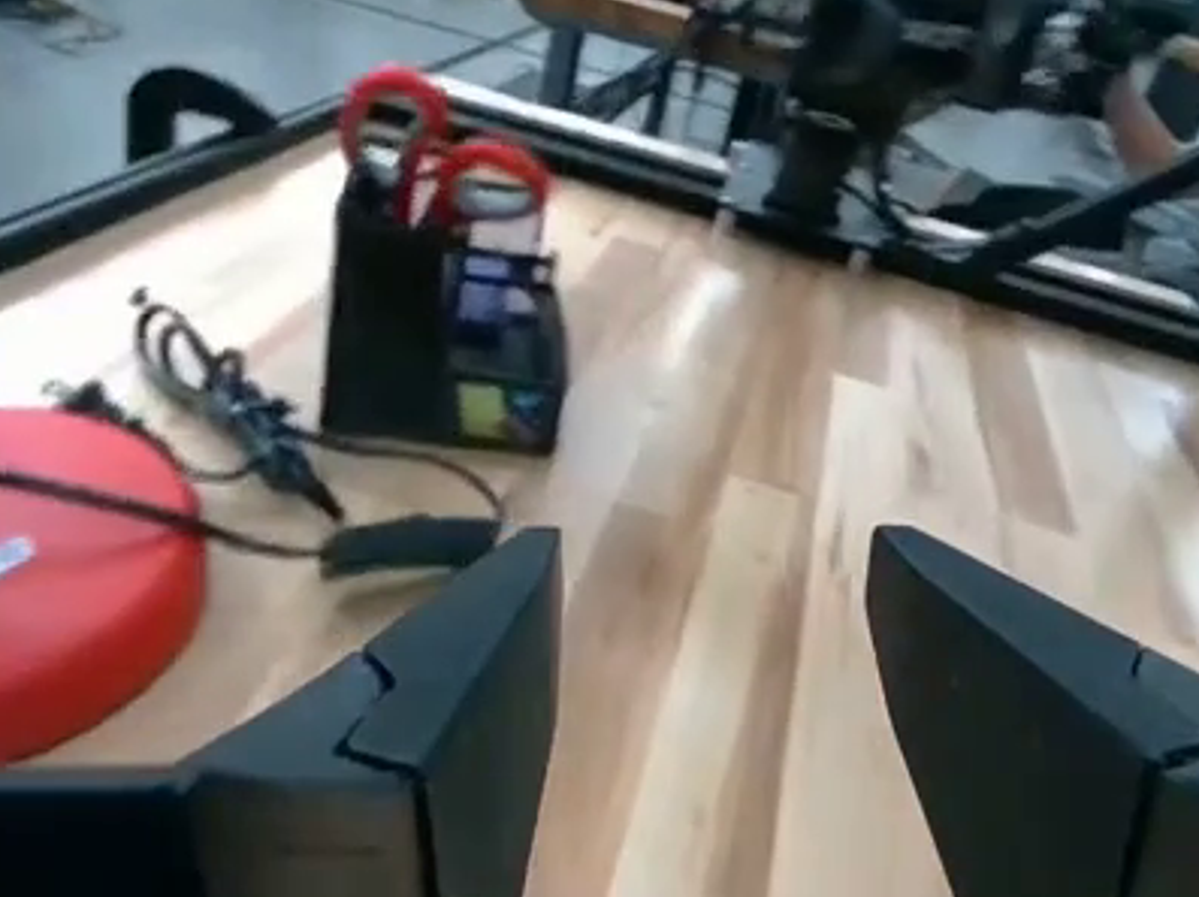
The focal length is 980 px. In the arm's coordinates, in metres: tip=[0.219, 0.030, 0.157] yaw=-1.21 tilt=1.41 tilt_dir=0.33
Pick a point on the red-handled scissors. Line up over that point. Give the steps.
Red-handled scissors: at (490, 200)
Where the gripper would land: below the picture
Gap right in the picture: about -0.058 m
Gap up in the picture: about 0.279 m
Picture right, in the arm's axes = (cos(yaw), sin(yaw)) = (cos(-1.21), sin(-1.21)) = (0.353, -0.936)
Picture up, in the arm's axes = (-sin(yaw), cos(yaw)) = (0.936, 0.353)
Move = gap right * picture right + gap up * picture up = -0.058 * (0.353, -0.936) + 0.279 * (0.936, 0.353) = (0.241, 0.153) m
Target = tip + move = (0.219, 0.030) + (0.241, 0.153) = (0.460, 0.183) m
Distance to move = sqrt(0.241^2 + 0.153^2) = 0.285 m
Already lined up (within 0.02 m)? 0.285 >= 0.02, so no
